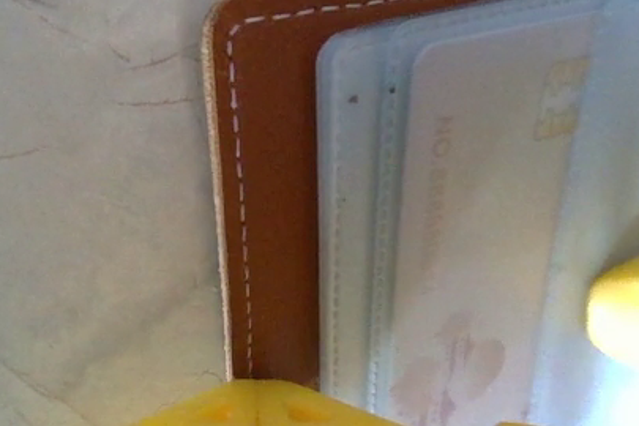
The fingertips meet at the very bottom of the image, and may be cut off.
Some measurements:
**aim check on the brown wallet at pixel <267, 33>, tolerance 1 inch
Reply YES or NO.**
NO

